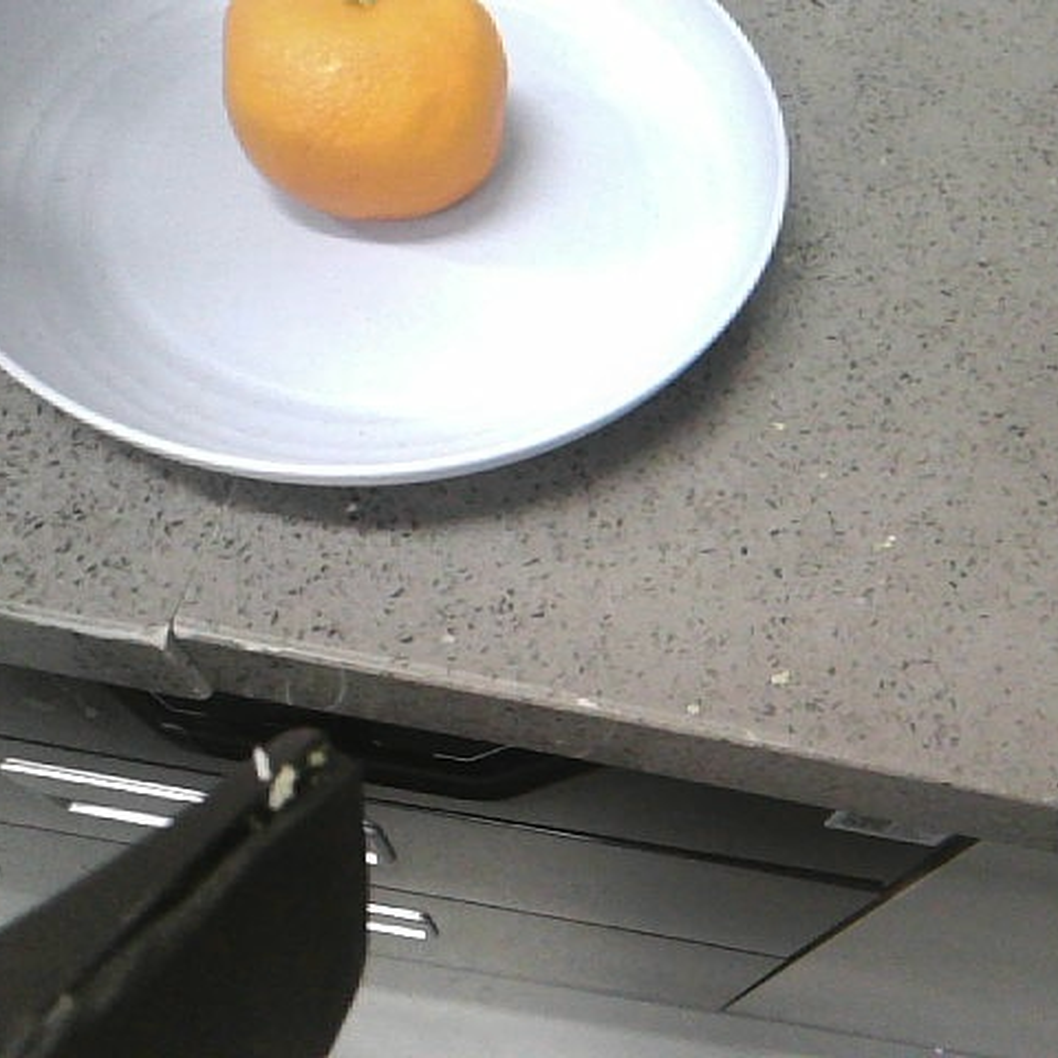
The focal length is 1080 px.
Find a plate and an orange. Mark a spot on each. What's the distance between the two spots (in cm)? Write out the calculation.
Plate: pixel (241, 331), depth ≈ 28.9 cm
Orange: pixel (364, 104), depth ≈ 26.7 cm
Difference across the image ≈ 6.5 cm
Depth difference = 28.9 - 26.7 = 2.2 cm
Straight-line distance = √(difference across the image² + depth difference²) = √(6.5² + 2.2²) = 6.9 cm
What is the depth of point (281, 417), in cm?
27.4
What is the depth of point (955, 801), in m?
0.258
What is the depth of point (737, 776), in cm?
26.6
